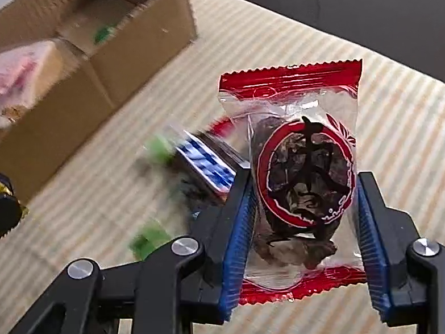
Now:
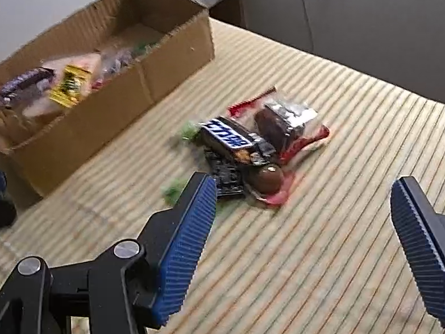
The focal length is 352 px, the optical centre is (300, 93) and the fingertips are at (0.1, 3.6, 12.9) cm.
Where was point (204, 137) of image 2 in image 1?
[181, 164]
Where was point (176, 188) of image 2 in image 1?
[147, 236]
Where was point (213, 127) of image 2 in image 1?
[192, 152]
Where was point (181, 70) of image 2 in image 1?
[150, 60]
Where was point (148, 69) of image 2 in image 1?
[102, 67]
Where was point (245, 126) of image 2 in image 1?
[234, 148]
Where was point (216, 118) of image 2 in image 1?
[196, 133]
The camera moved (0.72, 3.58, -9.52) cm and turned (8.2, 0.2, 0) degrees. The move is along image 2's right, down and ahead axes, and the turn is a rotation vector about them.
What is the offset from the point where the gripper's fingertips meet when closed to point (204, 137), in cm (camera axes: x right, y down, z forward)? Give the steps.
In image 1: (181, 164)
Lens distortion: small
With the camera's turn undone = (181, 164) rotated by (-8.2, -0.2, 0) degrees = (175, 218)
Parallax in y = 218 − 137 = 81 px
Pixels from centre = 218 − 93 = 125 px
Depth = (focal length × move down − pixels from centre × move ahead) / parallax = (352 × 3.58 − 125 × (-9.52)) / 81 = (1260.16 − (-1190)) / 81 = 2450.16 / 81 = 30.2 cm
Right of the camera ≈ -8.5 cm
Down from the camera ≈ 3.9 cm
Offset = (right, down, depth) − fingertips = (-8.5, 3.9, 30.2) − (0.1, 3.6, 12.9) = (-8.6, 0.3, 17.3) cm
Would closing now pinch that exact spot? no
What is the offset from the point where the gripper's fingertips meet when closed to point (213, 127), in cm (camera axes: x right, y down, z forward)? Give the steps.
In image 1: (192, 152)
Lens distortion: small
With the camera's turn undone = (192, 152) rotated by (-8.2, -0.2, 0) degrees = (187, 206)
Parallax in y = 206 − 127 = 79 px
Pixels from centre = 206 − 93 = 113 px
Depth = (focal length × move down − pixels from centre × move ahead) / parallax = (352 × 3.58 − 113 × (-9.52)) / 79 = (1260.16 − (-1075.76)) / 79 = 2335.92 / 79 = 29.6 cm
Right of the camera = (x − centre x) × depth / focal length = (213 − 300) × 29.6 / 352 = -7.3 cm
Down from the camera = (y − centre y) × depth / focal length = (127 − 93) × 29.6 / 352 = 2.9 cm
Offset = (right, down, depth) − fingertips = (-7.3, 2.9, 29.6) − (0.1, 3.6, 12.9) = (-7.4, -0.7, 16.7) cm
Would closing now pinch that exact spot? no
